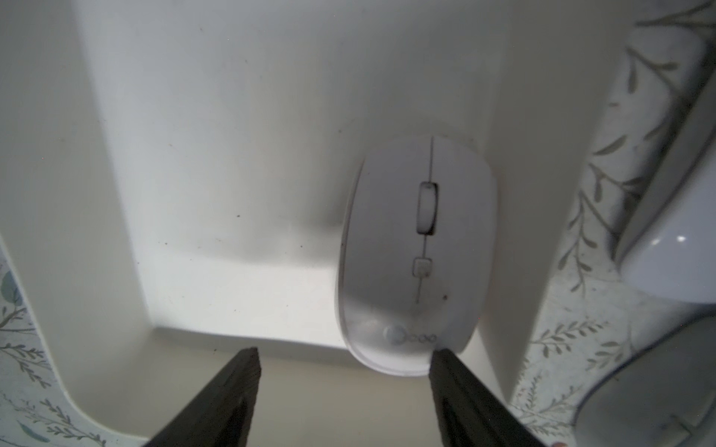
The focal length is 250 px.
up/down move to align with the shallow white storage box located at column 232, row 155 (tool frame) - 6 cm up
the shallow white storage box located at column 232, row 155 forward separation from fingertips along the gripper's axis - 5 cm
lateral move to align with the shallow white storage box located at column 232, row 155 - 5 cm to the left
